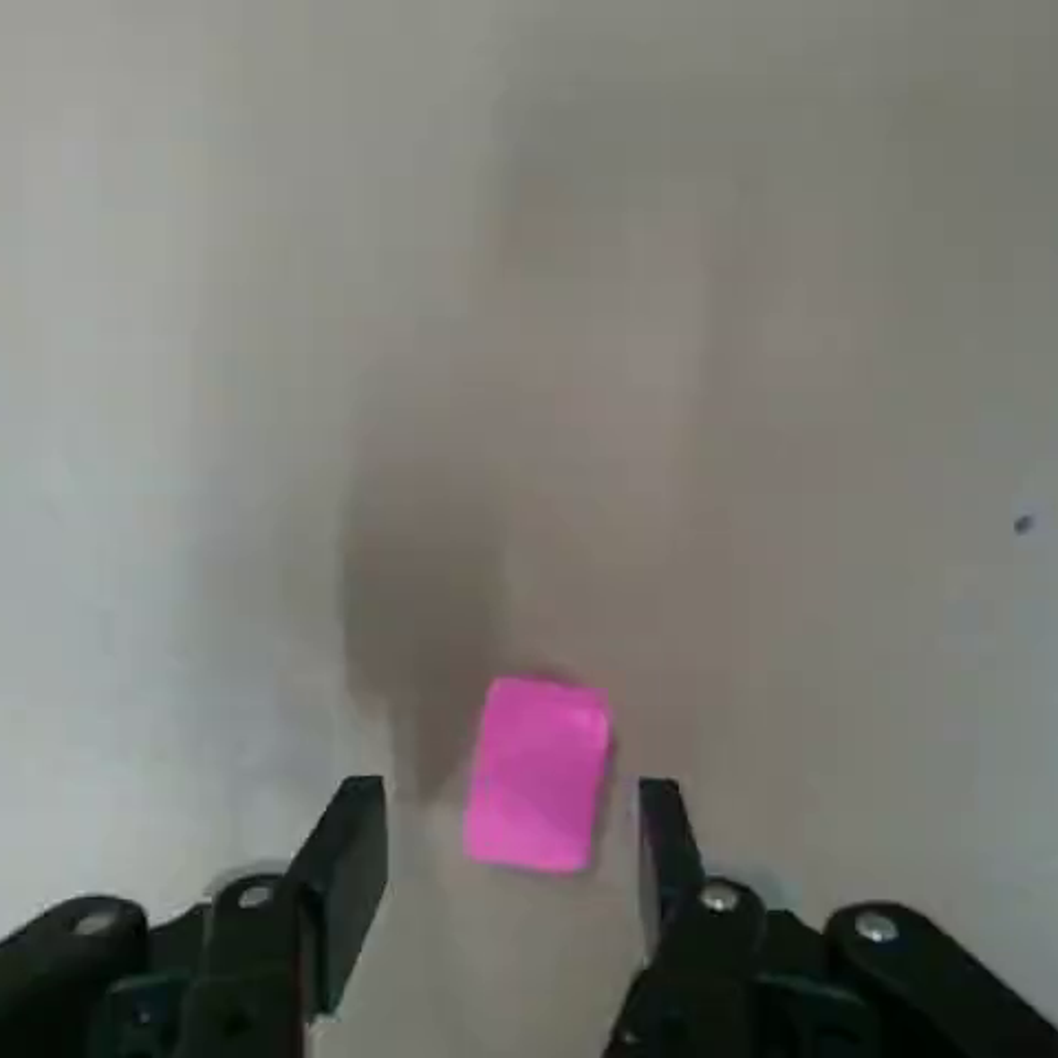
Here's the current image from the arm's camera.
would the pink rectangular block be more than 5 cm across
Answer: no
Work out how far the pink rectangular block is from the camera's viewpoint. Give it in centimeters. Answer in a sentence.
Answer: The pink rectangular block has a depth from the camera of 15.8 cm.
What's the biggest dimension of the pink rectangular block, in centimeters? Answer in a sentence.
Answer: In real life, the pink rectangular block is about 3.5 cm long.
